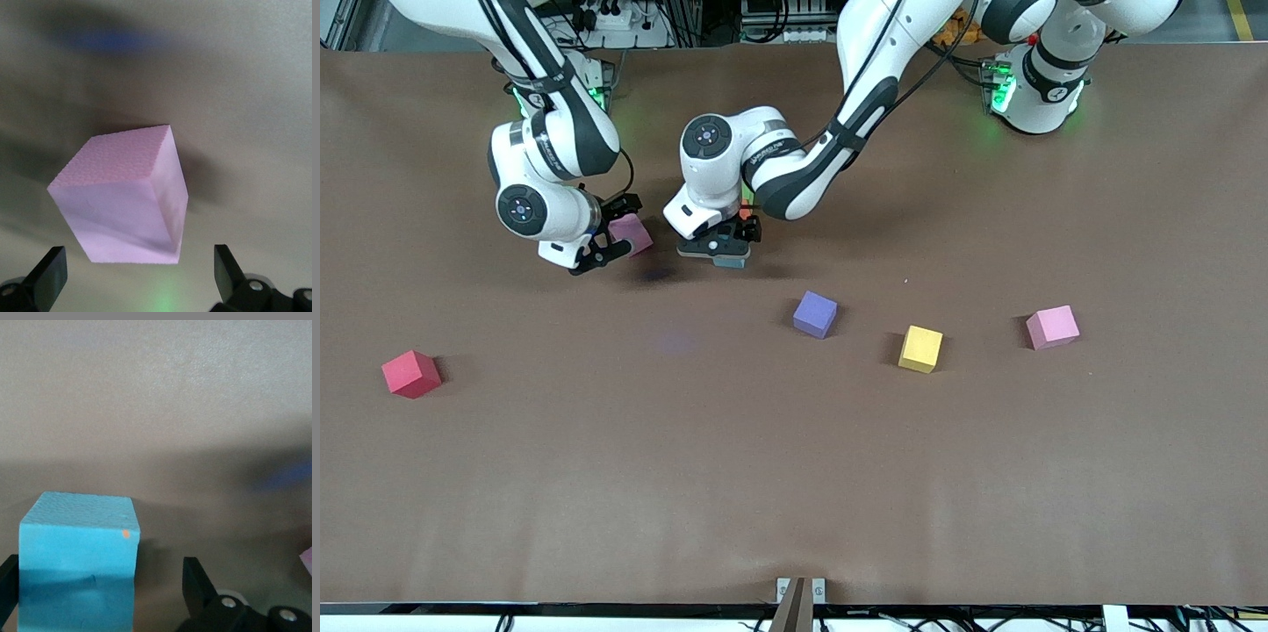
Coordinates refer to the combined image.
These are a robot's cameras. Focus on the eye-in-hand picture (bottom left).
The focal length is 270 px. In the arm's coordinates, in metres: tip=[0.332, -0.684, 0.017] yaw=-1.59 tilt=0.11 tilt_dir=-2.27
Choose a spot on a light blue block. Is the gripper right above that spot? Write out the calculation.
Light blue block: at (79, 562)
Spot straight below the gripper: (104, 570)
Offset right in the picture: about -0.011 m
Offset up in the picture: about 0.023 m
Picture right, in the arm's axes = (cos(yaw), sin(yaw)) = (cos(-1.59), sin(-1.59)) = (-0.019, -1.000)
Picture up, in the arm's axes = (-sin(yaw), cos(yaw)) = (1.000, -0.019)
Move = offset right * picture right + offset up * picture up = -0.011 * (-0.019, -1.000) + 0.023 * (1.000, -0.019) = (0.023, 0.011) m
Goal = tip + move = (0.332, -0.684) + (0.023, 0.011) = (0.355, -0.673) m
Length of the move = sqrt(0.023^2 + 0.011^2) = 0.025 m
Lined up (within 0.02 m)? 0.025 >= 0.02, so no
